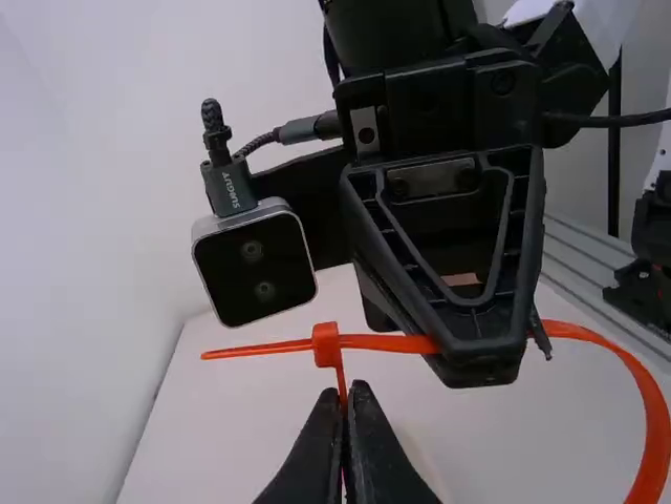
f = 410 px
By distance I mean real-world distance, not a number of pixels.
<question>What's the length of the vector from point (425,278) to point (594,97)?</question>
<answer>~189 mm</answer>
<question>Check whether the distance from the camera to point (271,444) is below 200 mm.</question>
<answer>no</answer>
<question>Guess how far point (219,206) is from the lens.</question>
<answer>~155 mm</answer>
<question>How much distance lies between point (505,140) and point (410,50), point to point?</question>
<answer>~87 mm</answer>
